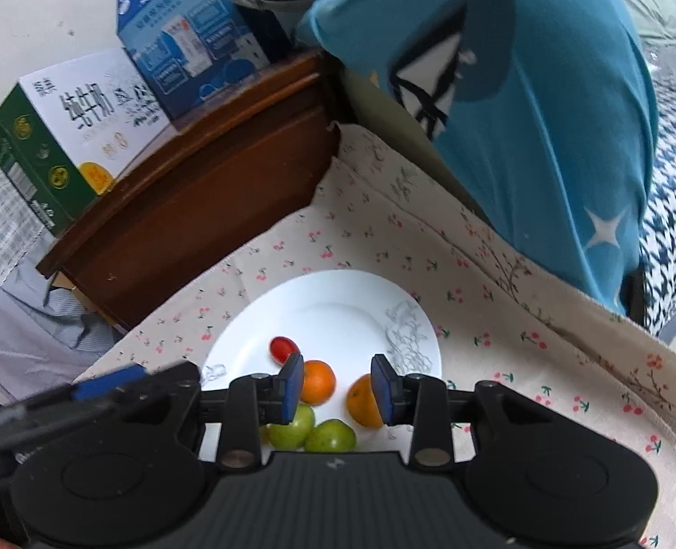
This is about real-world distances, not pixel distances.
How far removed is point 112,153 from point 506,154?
1.502 feet

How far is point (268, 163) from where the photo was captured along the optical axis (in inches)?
14.51

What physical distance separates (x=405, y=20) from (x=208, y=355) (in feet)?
0.988

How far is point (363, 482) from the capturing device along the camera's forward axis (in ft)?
0.163

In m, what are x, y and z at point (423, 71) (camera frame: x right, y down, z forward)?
(0.046, -0.109, 0.149)

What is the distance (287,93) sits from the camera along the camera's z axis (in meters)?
0.308

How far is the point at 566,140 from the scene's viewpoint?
91 mm

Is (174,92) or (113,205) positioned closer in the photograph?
(113,205)

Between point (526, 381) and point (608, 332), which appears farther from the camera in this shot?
point (526, 381)

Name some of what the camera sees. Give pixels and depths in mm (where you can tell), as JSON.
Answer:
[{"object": "tomato", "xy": [281, 348]}, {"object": "plate", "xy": [329, 304], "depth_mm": 280}]

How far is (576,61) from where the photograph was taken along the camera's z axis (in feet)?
0.227

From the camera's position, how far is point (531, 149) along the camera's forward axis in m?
0.106

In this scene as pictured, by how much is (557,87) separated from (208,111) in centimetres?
33.7

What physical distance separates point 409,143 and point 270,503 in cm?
24.4

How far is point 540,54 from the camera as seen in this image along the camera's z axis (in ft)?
0.251

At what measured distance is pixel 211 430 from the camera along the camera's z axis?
230 millimetres

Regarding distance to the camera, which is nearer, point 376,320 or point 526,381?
point 526,381

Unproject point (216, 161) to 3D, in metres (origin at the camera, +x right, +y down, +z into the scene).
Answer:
(-0.139, -0.131, 0.348)
